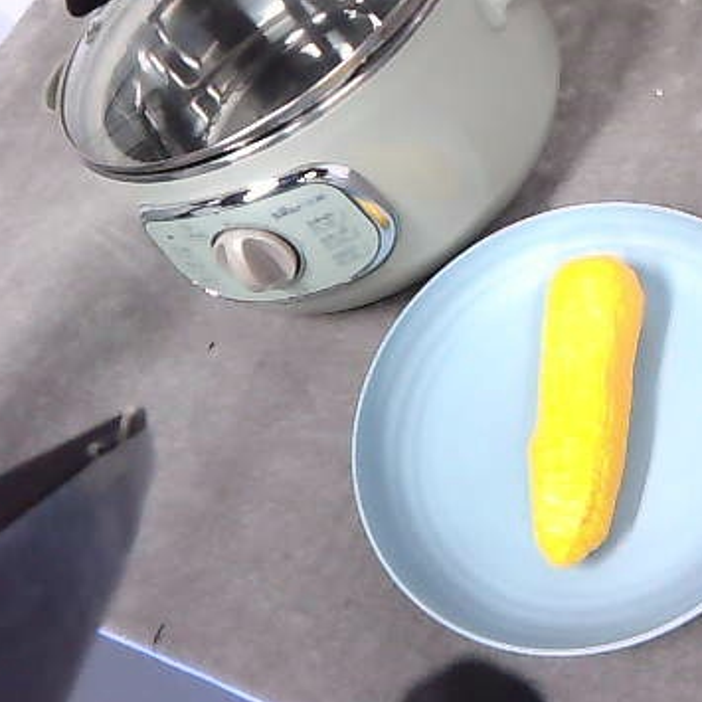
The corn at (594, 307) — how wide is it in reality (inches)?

roughly 1.4 in

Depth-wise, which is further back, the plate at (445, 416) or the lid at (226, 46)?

the lid

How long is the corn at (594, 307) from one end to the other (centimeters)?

roughly 12.7 cm

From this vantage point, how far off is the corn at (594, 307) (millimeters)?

roughly 368 mm

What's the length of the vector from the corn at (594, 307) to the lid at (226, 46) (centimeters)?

roughly 28.8 cm

